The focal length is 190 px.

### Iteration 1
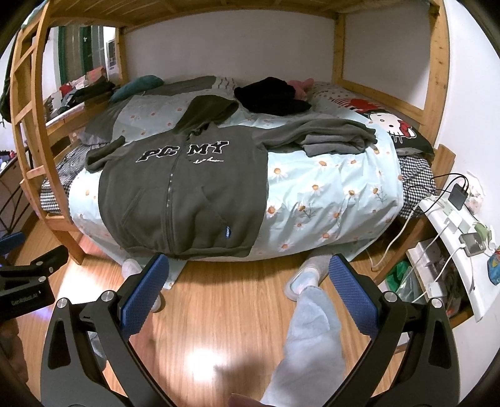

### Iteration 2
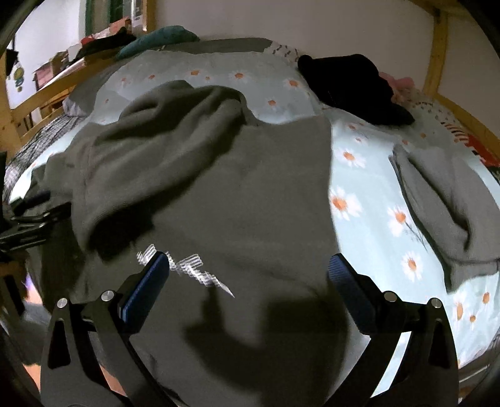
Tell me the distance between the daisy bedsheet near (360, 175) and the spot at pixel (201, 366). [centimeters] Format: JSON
{"answer_cm": 32.2}
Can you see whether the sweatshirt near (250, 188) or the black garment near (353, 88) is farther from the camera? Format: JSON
{"answer": "black garment"}
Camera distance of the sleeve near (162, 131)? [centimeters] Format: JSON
{"answer_cm": 25.1}

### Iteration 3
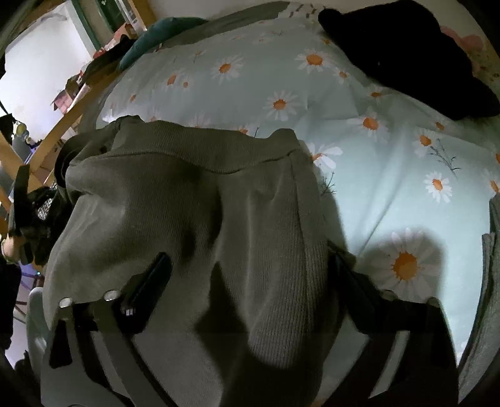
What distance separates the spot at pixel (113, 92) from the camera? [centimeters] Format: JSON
{"answer_cm": 49.1}
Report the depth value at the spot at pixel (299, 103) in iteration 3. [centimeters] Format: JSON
{"answer_cm": 25.2}
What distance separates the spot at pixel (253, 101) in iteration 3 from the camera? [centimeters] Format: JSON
{"answer_cm": 27.5}

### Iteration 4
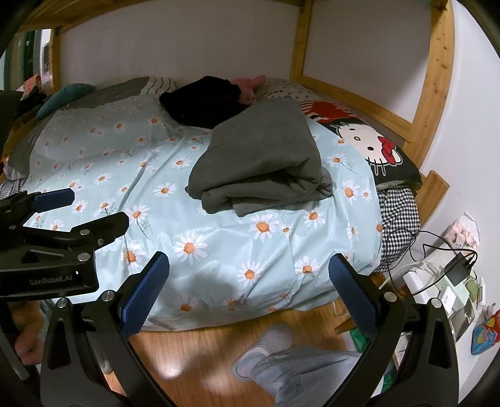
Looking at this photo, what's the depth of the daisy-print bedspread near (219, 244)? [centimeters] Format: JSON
{"answer_cm": 37.5}
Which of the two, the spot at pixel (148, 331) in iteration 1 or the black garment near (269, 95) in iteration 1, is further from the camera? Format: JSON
{"answer": "black garment near (269, 95) in iteration 1"}
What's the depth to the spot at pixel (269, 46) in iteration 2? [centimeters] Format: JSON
{"answer_cm": 71.0}
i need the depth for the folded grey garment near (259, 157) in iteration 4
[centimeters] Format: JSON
{"answer_cm": 34.5}
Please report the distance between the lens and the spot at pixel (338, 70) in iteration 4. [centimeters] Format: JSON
{"answer_cm": 82.4}
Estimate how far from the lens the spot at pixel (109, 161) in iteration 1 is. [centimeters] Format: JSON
{"answer_cm": 59.6}
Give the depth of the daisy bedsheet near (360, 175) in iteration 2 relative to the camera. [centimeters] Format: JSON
{"answer_cm": 26.9}
